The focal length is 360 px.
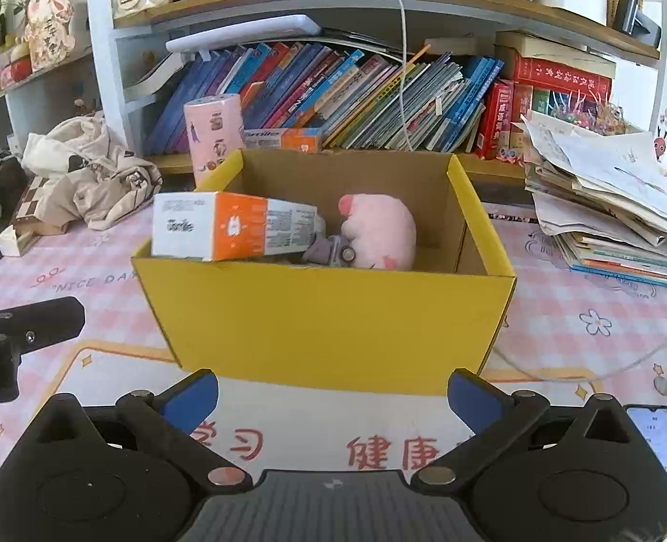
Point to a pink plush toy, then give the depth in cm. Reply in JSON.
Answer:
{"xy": [381, 231], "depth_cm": 33.1}

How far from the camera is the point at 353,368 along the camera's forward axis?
0.812ft

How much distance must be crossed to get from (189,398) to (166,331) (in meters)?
0.171

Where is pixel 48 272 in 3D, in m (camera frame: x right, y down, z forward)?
(-0.426, -0.004, 0.411)

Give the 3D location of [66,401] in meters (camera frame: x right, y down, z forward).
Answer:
(-0.070, 0.033, 0.070)

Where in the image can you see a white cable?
[652, 351]

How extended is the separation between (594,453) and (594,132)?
2.087 feet

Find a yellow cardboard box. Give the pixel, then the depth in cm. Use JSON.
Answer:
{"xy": [324, 323], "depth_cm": 22.3}

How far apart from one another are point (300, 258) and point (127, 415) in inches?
9.98

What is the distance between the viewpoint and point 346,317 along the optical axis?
0.217m

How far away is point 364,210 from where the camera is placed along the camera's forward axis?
34.4 cm

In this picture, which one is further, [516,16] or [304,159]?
[516,16]

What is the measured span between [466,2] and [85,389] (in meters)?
0.679

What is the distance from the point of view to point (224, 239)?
0.664 feet

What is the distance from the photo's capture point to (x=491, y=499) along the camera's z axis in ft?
0.151

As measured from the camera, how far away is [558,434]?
0.074 meters

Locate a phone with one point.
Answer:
(662, 447)

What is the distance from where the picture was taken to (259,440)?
0.773 ft

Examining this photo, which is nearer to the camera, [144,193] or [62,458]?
[62,458]

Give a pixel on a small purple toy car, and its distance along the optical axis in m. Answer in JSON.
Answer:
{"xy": [331, 253], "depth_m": 0.320}

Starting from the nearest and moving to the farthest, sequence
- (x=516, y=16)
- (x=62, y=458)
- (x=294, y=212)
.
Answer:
(x=62, y=458)
(x=294, y=212)
(x=516, y=16)

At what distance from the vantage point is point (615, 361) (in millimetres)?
271
